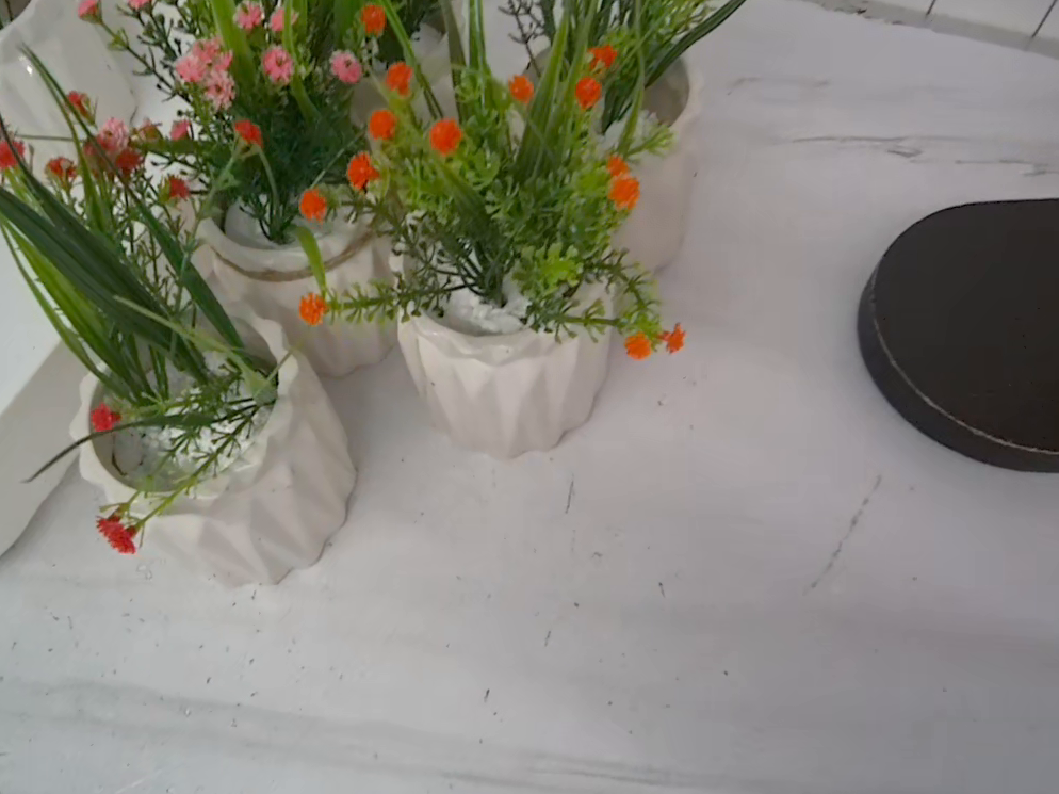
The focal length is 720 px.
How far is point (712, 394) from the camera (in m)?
0.322
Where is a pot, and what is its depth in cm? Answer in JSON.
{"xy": [253, 527], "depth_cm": 26.7}
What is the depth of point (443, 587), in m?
0.301
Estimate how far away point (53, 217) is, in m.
0.203
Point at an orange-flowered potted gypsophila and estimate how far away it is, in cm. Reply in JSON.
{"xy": [494, 193], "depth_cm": 21.0}
